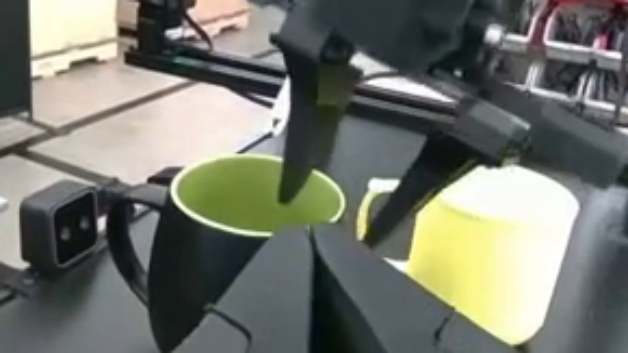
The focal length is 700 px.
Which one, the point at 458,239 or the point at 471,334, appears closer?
the point at 471,334

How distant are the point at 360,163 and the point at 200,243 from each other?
348 millimetres

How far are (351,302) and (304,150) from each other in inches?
10.27

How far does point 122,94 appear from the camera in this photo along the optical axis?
9.929ft

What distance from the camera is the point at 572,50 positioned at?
2117 millimetres

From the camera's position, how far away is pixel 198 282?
31.5 centimetres

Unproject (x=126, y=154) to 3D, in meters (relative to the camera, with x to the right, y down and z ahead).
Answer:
(-0.671, -0.078, 2.451)

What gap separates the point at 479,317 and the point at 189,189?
185 mm

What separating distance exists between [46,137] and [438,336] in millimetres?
2611

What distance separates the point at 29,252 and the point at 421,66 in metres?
0.262

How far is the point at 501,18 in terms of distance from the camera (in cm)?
28.7

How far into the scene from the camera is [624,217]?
0.606m

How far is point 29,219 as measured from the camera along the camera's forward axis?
402 mm

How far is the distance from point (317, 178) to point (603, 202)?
368 millimetres

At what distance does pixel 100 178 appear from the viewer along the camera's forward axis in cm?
224.7

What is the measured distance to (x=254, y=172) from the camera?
0.366 m

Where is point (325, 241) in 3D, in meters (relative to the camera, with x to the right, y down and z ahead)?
(0.001, 0.009, 0.098)

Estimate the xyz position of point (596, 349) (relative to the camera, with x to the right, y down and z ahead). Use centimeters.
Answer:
(16.0, 9.8, 42.9)

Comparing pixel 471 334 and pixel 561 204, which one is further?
pixel 561 204

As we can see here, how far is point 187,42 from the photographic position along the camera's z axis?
33.86 inches

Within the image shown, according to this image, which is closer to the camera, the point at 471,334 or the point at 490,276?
the point at 471,334
